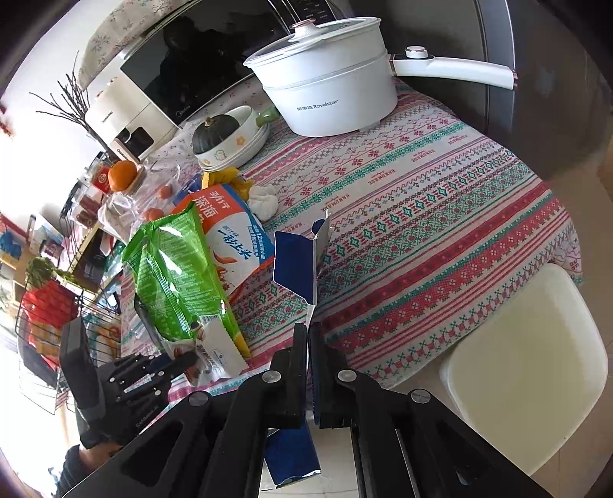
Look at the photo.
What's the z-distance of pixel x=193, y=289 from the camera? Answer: 0.233 meters
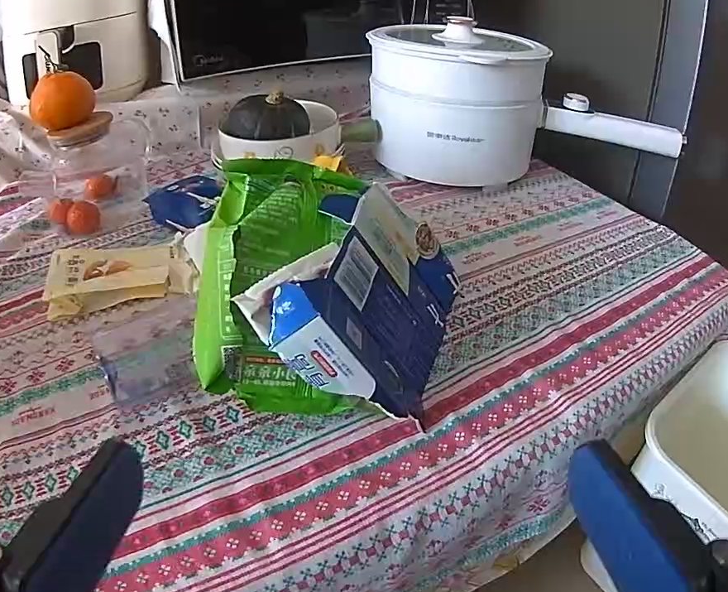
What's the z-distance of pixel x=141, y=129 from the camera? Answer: 0.662 meters
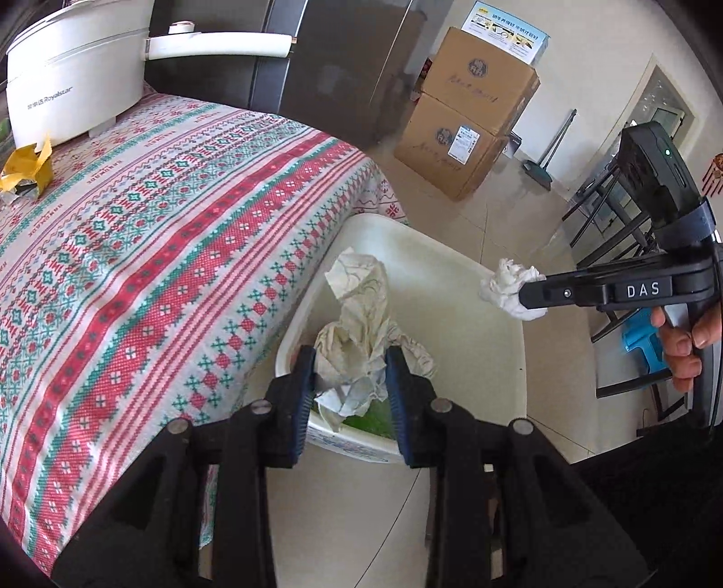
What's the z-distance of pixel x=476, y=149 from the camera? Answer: 0.808 meters
